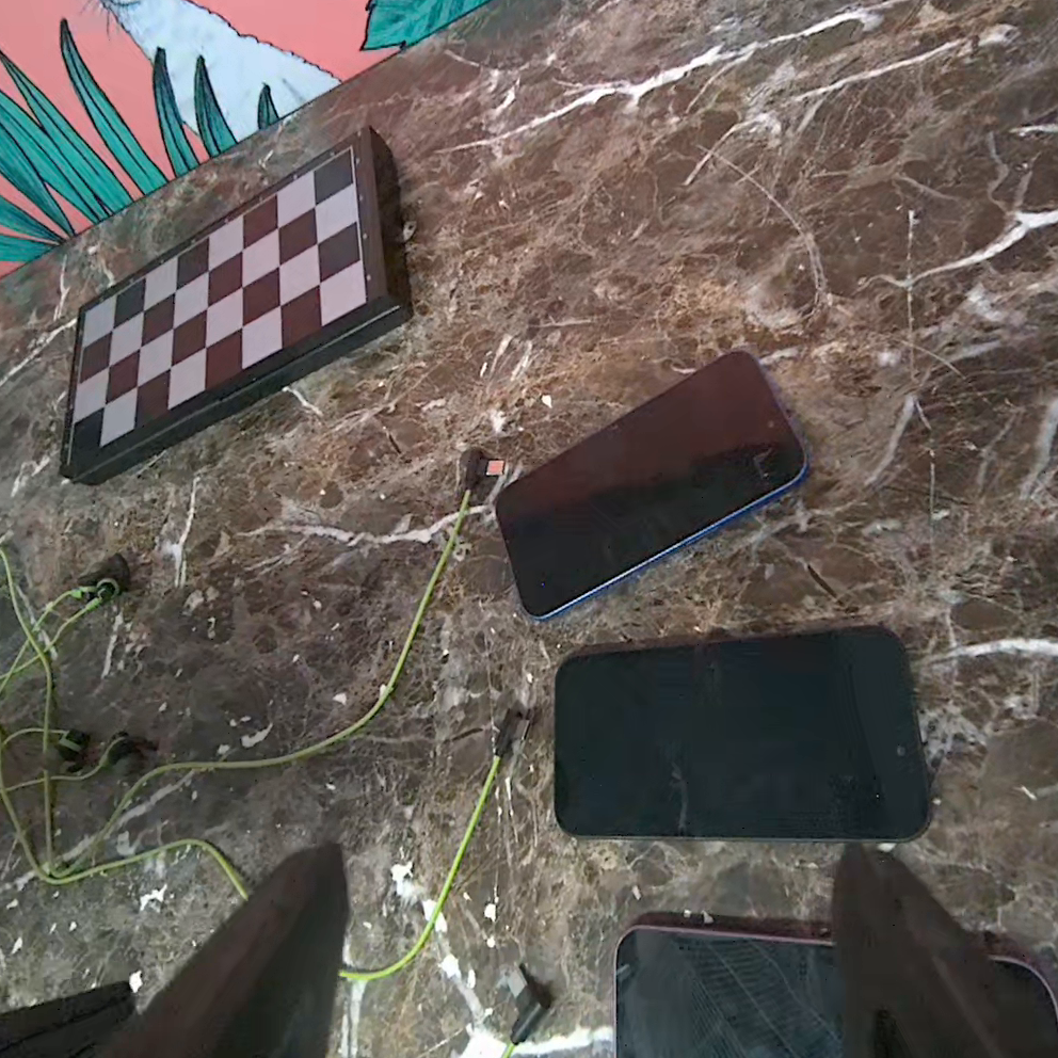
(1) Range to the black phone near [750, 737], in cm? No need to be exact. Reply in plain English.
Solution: From where the picture was taken, the black phone near [750, 737] is about 28 centimetres away.
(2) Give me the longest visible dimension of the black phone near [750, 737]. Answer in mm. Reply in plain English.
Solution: Tip to tip, the black phone near [750, 737] measures about 145 millimetres.
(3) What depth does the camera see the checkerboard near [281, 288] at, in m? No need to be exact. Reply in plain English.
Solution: The z-distance from the camera to the checkerboard near [281, 288] is 0.46 metres.
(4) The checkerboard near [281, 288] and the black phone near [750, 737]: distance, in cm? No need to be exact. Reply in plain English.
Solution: Between the checkerboard near [281, 288] and the black phone near [750, 737], the distance is 38 centimetres.
